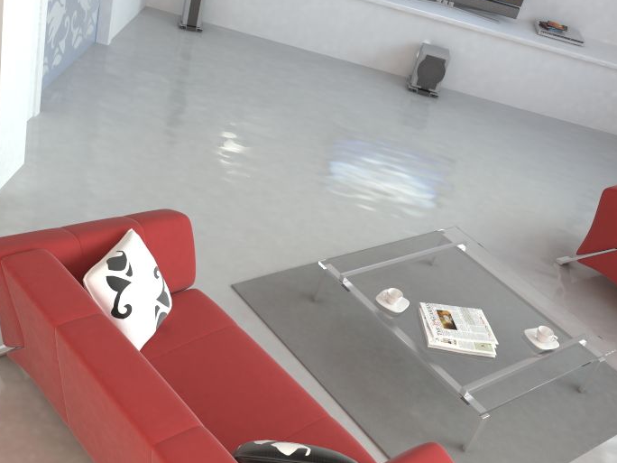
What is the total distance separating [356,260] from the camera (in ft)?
14.1

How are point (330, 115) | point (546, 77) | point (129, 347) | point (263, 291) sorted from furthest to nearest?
point (546, 77), point (330, 115), point (263, 291), point (129, 347)

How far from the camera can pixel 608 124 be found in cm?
772

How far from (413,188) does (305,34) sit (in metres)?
2.48

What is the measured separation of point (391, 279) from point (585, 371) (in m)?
1.23

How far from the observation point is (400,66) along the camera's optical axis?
7.65 metres

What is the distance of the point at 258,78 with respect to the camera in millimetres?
6786

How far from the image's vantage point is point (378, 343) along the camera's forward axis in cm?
422

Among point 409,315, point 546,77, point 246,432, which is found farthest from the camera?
point 546,77

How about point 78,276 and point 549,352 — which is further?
point 549,352

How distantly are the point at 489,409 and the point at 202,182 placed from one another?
2418 millimetres

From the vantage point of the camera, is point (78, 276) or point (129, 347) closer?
point (129, 347)

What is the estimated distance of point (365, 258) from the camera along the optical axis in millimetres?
4335

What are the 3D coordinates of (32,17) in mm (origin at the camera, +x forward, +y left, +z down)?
(4293, 1510, -1169)

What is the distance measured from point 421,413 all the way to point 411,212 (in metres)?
1.94

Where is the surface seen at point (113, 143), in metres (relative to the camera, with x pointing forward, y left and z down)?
(5.27, 1.30, -0.58)

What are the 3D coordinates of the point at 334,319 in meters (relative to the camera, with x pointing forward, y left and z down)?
(4.29, -0.14, 0.47)

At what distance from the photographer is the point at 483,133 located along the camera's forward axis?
7.00 meters

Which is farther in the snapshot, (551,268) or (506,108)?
(506,108)

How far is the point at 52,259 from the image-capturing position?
2.96 meters

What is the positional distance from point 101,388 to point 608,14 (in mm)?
6831

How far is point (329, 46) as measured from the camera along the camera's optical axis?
762 cm

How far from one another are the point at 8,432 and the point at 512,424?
7.71ft
